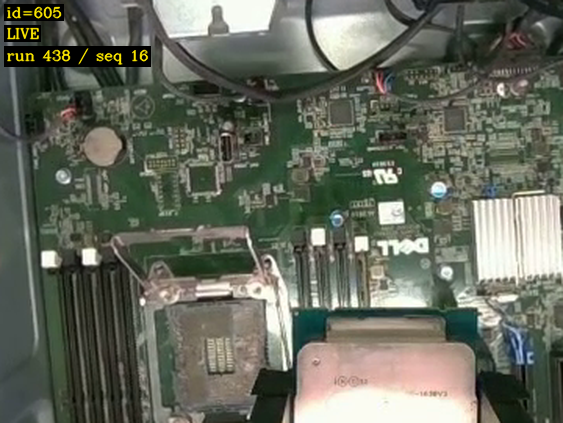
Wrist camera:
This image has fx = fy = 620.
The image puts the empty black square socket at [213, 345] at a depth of 0.336 m.
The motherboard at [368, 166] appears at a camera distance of 0.318 m.
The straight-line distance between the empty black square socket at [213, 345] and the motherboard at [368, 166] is 0.123 m.
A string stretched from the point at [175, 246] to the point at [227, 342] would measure 0.057 m.
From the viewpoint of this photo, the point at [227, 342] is 0.335 m away.
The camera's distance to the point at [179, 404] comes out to 0.342 m.
